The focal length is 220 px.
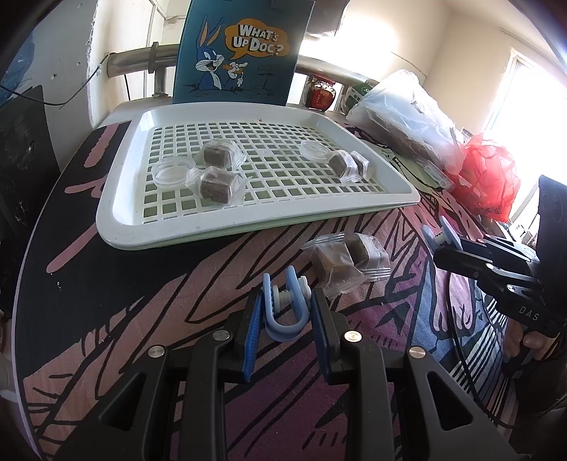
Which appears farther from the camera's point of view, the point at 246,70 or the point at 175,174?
the point at 246,70

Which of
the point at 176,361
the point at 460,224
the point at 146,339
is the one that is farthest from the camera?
the point at 460,224

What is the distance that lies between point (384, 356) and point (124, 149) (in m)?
0.24

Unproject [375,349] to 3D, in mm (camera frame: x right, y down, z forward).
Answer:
(34, 41, 68)

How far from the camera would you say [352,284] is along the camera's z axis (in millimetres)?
148

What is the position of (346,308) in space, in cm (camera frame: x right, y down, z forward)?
(4.4, 5.0, 14.4)

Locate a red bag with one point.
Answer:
[487,177]

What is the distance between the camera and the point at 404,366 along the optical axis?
0.06 m

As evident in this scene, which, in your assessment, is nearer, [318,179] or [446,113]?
[318,179]

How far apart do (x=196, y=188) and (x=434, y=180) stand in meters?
0.47

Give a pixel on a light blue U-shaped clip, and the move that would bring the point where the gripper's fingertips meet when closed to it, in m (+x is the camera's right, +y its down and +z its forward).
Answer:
[300, 308], offset (0.008, 0.003, -0.019)

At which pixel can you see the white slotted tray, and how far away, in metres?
[117,213], 0.108 metres

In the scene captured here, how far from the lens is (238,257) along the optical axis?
15.1 centimetres

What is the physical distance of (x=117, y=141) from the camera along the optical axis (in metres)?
0.21

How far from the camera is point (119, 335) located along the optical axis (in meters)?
0.09

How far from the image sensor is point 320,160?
248 millimetres

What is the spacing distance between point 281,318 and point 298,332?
2.2 cm

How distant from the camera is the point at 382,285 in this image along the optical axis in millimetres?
166

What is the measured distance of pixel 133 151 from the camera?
0.526ft

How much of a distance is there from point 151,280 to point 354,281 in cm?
13.9
